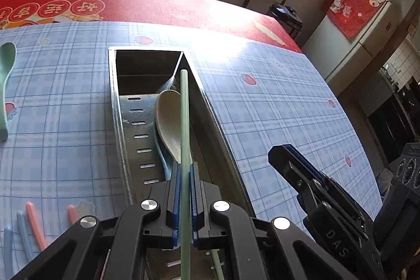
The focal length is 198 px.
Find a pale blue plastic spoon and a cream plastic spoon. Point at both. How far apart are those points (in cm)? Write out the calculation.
Pale blue plastic spoon: at (164, 163), depth ~ 17.4 cm
Cream plastic spoon: at (170, 121), depth ~ 19.2 cm
Gap across the image ~ 3.7 cm
Depth gap = 19.2 - 17.4 = 1.8 cm
Distance = sqrt(gap across the image**2 + depth gap**2) = sqrt(3.7**2 + 1.8**2) = 4.1 cm
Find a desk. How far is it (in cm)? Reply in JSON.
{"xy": [57, 128], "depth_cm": 17.2}
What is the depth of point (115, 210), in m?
0.15
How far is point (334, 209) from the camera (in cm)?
8.1
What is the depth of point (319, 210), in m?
0.09
